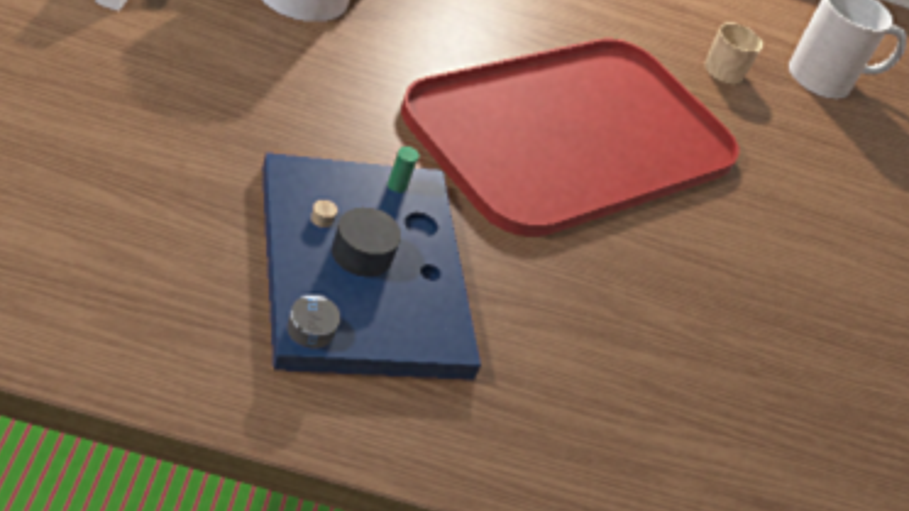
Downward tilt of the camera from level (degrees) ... 43
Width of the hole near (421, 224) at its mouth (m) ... 0.03
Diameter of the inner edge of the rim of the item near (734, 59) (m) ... 0.05
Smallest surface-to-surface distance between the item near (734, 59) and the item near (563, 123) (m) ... 0.06
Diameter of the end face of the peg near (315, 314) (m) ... 0.03
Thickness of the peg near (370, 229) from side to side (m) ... 0.05
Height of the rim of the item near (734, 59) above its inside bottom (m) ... 0.04
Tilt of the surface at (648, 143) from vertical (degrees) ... 90
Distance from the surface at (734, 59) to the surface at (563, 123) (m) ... 0.23
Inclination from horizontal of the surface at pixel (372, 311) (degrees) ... 0
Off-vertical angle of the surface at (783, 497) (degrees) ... 90
